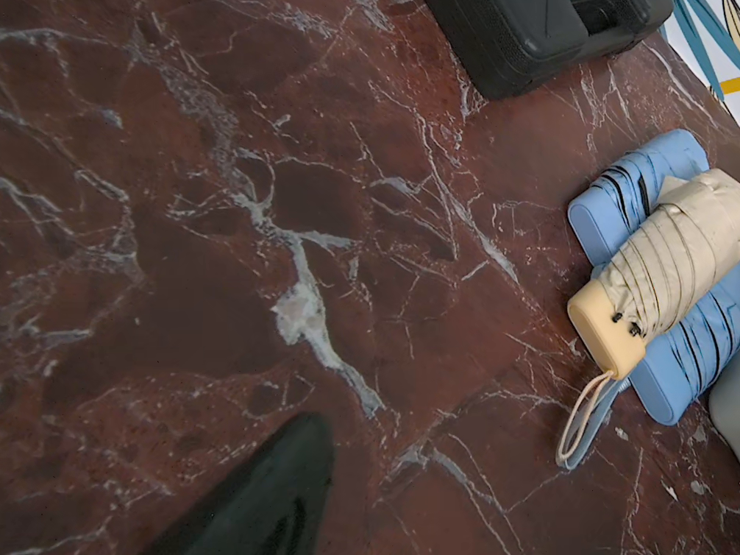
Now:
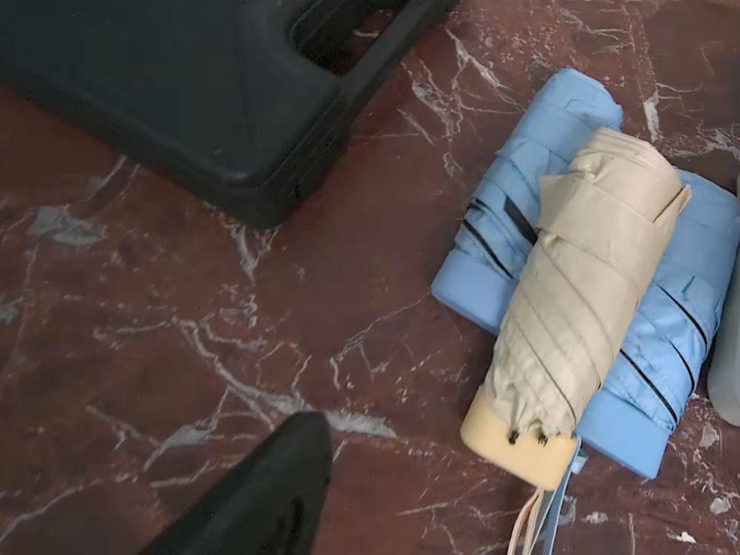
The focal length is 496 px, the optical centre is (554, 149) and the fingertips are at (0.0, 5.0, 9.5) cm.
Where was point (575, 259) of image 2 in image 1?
[690, 229]
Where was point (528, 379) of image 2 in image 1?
[638, 285]
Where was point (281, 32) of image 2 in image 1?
out of view
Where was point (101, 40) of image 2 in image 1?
out of view
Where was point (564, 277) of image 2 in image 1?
[680, 235]
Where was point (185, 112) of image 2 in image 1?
out of view
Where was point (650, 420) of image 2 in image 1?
[686, 378]
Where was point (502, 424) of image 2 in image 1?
[610, 305]
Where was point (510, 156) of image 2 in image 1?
[647, 154]
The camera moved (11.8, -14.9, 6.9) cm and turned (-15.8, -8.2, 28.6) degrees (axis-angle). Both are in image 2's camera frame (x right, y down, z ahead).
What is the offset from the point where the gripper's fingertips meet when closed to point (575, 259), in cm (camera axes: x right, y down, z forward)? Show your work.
Match in image 1: (690, 229)
Lens distortion: small
With the camera's turn undone = (690, 229) rotated by (15.8, 8.2, -28.6) degrees = (759, -1)
Shift in y = -1 - 259 = -260 px
Pixels from centre = -1 - 149 = -150 px
Depth = (focal length * move down - pixels from centre * move ahead) / shift = (496 * (-14.9) - (-150) * 6.9) / (-260) = (-7390.4 - (-1035)) / (-260) = -6355.4 / (-260) = 24.4 cm
Right of the camera ≈ 1.0 cm
Down from the camera ≈ 5.1 cm
From the fingertips = (right, down, depth) - fingertips = (1.0, 5.1, 24.4) - (0.0, 5.0, 9.5) = (1.0, 0.1, 14.9) cm
Would the fingertips close on that exact spot? no
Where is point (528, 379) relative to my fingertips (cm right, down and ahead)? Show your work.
Match in image 1: (638, 285)
Lens distortion: small
With the camera's turn undone = (638, 285) rotated by (15.8, 8.2, -28.6) degrees = (731, 78)
Shift in y = 78 - 379 = -301 px
Pixels from centre = 78 - 149 = -71 px
Depth = (focal length * move down - pixels from centre * move ahead) / shift = (496 * (-14.9) - (-71) * 6.9) / (-301) = (-7390.4 - (-489.9)) / (-301) = -6900.5 / (-301) = 22.9 cm
Right of the camera ≈ -1.2 cm
Down from the camera ≈ 10.0 cm
From the fingertips = (right, down, depth) - fingertips = (-1.2, 10.0, 22.9) - (0.0, 5.0, 9.5) = (-1.2, 5.0, 13.4) cm
Would the fingertips close on that exact spot? no
